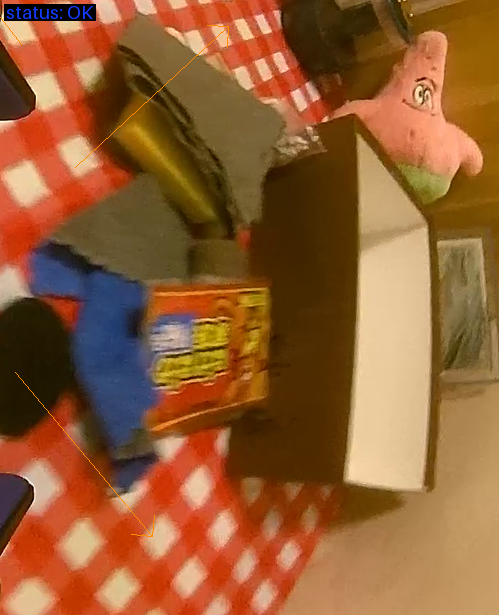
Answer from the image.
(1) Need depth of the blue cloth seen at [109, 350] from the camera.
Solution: ~34.4 cm
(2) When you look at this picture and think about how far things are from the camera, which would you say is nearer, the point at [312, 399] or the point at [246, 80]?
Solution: the point at [312, 399]
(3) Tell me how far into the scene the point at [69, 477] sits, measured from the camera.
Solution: ~32.9 cm
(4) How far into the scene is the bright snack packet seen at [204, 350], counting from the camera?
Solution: ~39.5 cm
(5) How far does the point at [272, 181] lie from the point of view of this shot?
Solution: ~53.2 cm
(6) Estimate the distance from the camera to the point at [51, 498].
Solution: ~31.5 cm
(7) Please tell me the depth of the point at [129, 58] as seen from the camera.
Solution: ~34.8 cm
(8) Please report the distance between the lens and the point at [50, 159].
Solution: ~34.8 cm
